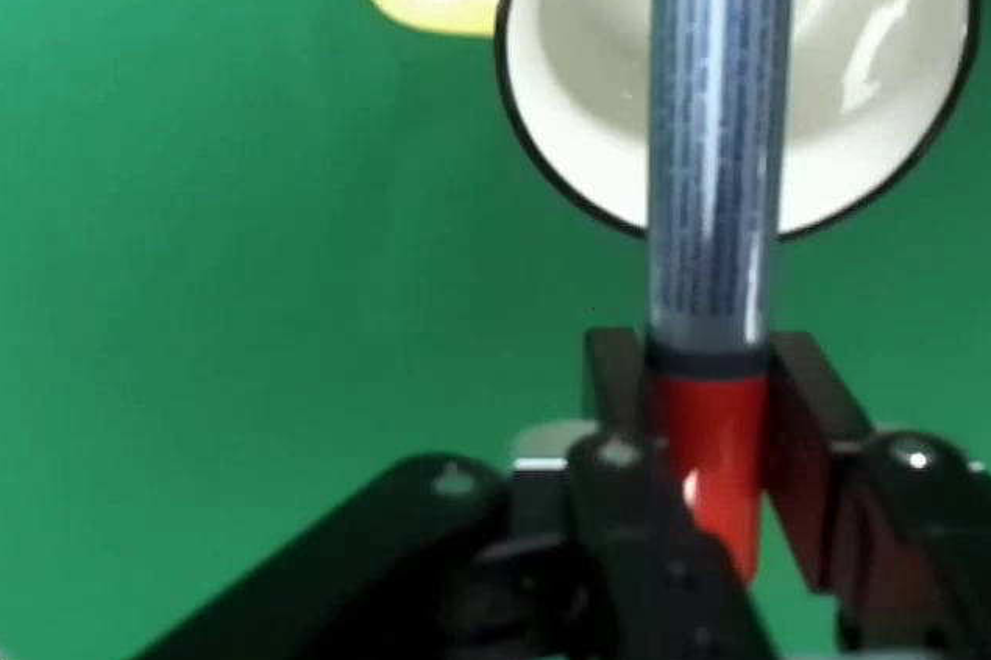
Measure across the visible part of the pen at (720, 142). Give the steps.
True size ≈ 1.7 cm
Edges: (649, 138), (783, 146)
Apparent size = √((783 − 649)² + (146 − 138)²) = 134 px
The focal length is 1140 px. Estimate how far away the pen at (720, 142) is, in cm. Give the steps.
Depth = focal length × true size / apparent size = 1140 × 1.7 / 134 = 14.5 cm
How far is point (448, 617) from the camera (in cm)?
11.8
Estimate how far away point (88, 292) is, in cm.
38.6
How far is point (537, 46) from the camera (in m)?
0.23
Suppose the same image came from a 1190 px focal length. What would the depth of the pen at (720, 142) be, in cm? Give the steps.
Depth = focal length × true size / apparent size = 1190 × 1.7 / 134 = 15.1 cm
